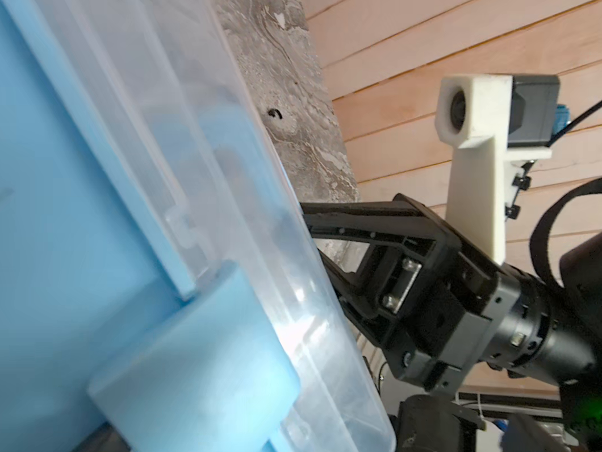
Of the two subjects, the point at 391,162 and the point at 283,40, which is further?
the point at 391,162

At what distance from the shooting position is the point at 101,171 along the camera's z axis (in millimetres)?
93

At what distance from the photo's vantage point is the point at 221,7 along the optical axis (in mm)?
376

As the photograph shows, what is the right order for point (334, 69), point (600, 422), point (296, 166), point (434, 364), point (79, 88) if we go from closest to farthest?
point (79, 88) → point (434, 364) → point (600, 422) → point (296, 166) → point (334, 69)

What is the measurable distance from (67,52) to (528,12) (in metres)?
0.55

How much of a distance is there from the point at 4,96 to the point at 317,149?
16.82 inches

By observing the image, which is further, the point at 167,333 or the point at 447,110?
the point at 447,110

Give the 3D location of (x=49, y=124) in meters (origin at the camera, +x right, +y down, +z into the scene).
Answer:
(-0.056, -0.021, 0.087)

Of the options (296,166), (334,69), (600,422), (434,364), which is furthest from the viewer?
(334,69)

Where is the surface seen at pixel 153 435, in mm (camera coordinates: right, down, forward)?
(-35, 47, 94)

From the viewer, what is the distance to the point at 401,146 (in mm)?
605

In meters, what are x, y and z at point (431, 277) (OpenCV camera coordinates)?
(0.065, 0.024, 0.187)

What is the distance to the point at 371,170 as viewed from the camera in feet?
2.11

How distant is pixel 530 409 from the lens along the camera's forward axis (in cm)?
63.7

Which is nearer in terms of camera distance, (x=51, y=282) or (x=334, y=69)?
(x=51, y=282)

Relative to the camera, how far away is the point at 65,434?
0.292 ft

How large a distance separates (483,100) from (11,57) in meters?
0.17

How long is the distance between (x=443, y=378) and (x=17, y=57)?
188mm

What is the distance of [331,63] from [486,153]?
46.9 centimetres

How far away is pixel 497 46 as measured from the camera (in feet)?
1.63

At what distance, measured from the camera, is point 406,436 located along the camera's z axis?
36.5 cm

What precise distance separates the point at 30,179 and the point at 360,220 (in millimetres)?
138

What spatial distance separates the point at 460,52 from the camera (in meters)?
0.52
